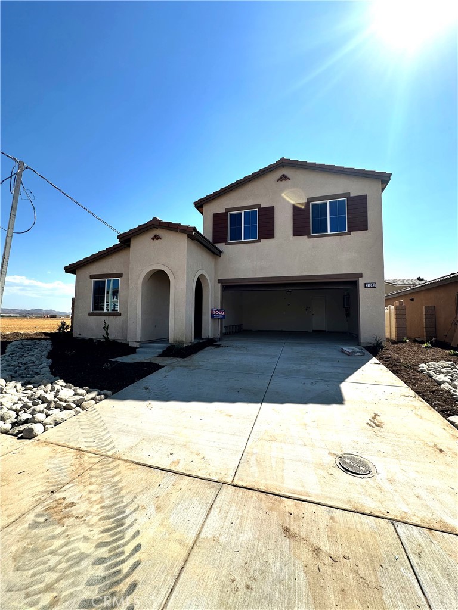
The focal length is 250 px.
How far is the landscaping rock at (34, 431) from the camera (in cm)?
335.9
